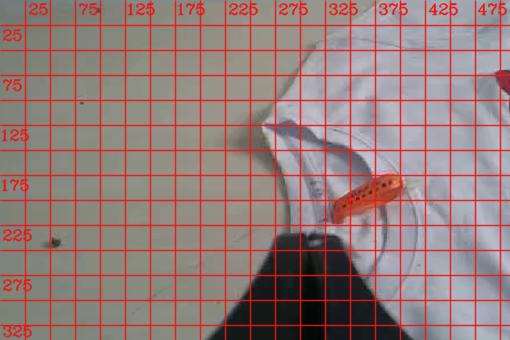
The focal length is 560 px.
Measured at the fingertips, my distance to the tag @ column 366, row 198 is 9.5 inches.
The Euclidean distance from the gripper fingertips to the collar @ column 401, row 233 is 9.4 inches.
